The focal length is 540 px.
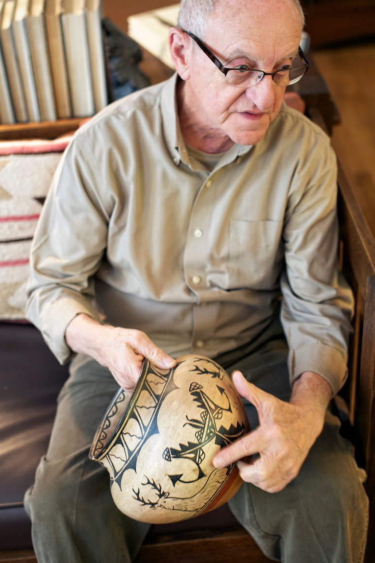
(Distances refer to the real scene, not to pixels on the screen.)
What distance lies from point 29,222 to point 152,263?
465 mm

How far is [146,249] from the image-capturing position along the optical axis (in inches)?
52.6

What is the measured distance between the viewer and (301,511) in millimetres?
1156

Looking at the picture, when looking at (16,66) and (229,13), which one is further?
(16,66)

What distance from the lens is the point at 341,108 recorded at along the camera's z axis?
3944mm

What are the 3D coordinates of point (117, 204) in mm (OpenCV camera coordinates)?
(-166, -183, 1294)

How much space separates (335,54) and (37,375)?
420cm

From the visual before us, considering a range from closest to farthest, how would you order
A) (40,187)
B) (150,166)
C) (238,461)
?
(238,461) → (150,166) → (40,187)

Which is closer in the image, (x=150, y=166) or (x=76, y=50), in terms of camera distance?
(x=150, y=166)

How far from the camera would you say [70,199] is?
4.27 ft

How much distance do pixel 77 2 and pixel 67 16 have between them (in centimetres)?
7

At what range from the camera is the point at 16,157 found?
1.56 meters

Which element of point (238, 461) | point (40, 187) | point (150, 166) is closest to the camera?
point (238, 461)

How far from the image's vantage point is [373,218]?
2902 millimetres

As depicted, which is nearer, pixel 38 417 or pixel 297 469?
pixel 297 469

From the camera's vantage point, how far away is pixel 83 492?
1.17 m

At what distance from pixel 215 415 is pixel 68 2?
1339mm

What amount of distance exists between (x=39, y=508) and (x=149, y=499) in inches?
12.7

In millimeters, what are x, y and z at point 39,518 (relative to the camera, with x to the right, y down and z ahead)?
(-309, 498, 1140)

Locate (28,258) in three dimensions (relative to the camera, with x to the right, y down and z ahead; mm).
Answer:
(-476, -70, 1623)

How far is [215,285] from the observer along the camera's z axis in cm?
139

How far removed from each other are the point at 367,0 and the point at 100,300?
427 centimetres

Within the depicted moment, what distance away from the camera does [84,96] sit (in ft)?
5.63
